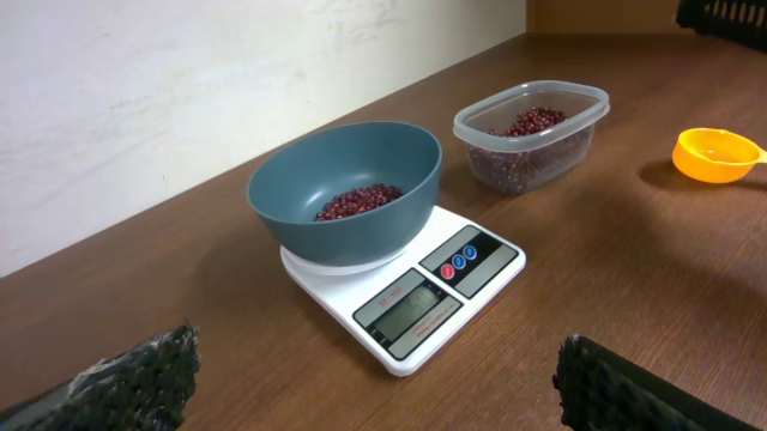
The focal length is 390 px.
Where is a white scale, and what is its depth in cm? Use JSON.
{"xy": [403, 299], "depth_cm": 30.6}
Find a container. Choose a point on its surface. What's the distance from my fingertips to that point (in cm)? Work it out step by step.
Where the fingertips would meet: pixel (380, 353), depth: about 9.5 cm
Container: pixel (515, 163), depth: about 39.0 cm
Forward = object depth - fingertip depth = 39.0 - 9.5 = 29.5 cm
Right of the fingertips: about 13.3 cm
Down from the fingertips: about -8.7 cm
Total distance = sqrt(forward^2 + right^2 + down^2) = sqrt(29.5^2 + 13.3^2 + (-8.7)^2) = 33.5 cm
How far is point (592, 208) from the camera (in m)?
0.384
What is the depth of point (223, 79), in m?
0.580
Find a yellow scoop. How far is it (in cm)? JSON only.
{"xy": [714, 156], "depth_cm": 37.9}
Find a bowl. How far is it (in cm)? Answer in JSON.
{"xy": [355, 156], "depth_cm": 41.0}
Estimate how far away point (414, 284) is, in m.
0.317
